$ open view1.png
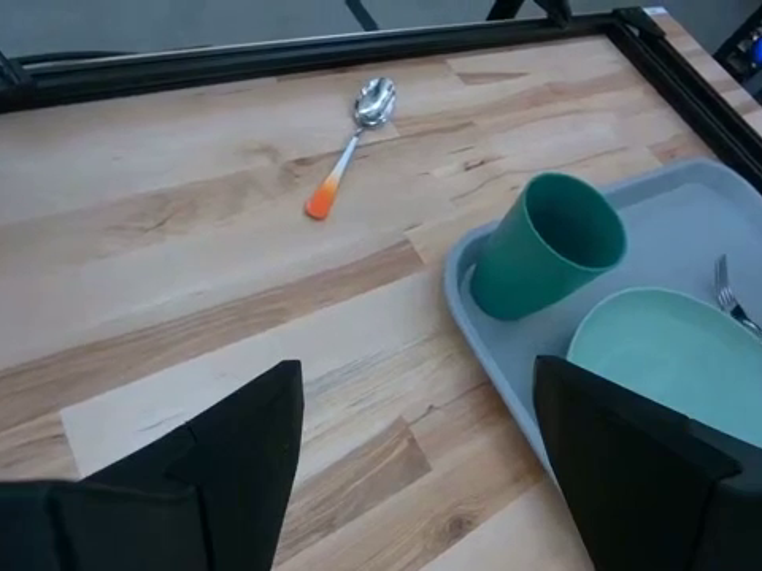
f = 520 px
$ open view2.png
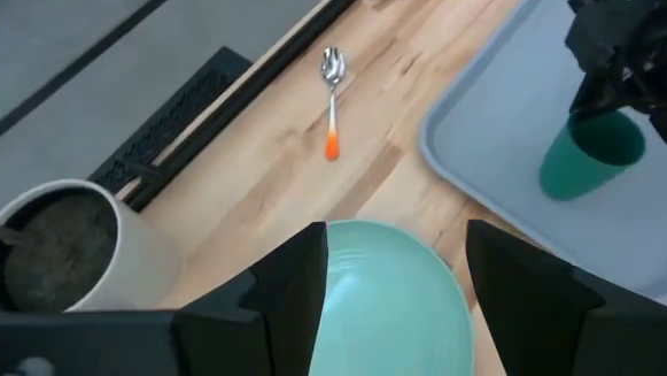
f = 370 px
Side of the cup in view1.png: right.
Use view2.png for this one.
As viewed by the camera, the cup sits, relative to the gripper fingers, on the right.
